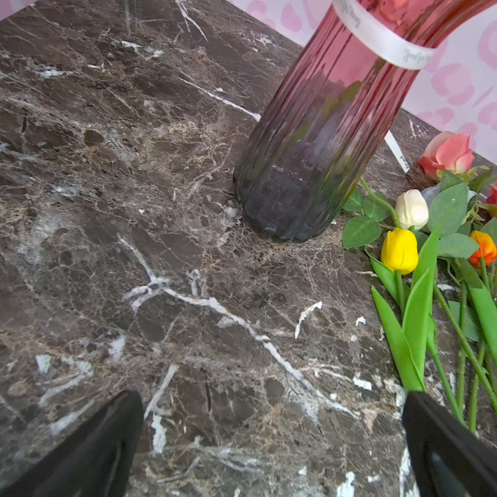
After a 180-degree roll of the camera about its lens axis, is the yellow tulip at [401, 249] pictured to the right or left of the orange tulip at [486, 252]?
Right.

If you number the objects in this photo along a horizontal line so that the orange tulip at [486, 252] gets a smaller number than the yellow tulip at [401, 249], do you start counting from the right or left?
Right.

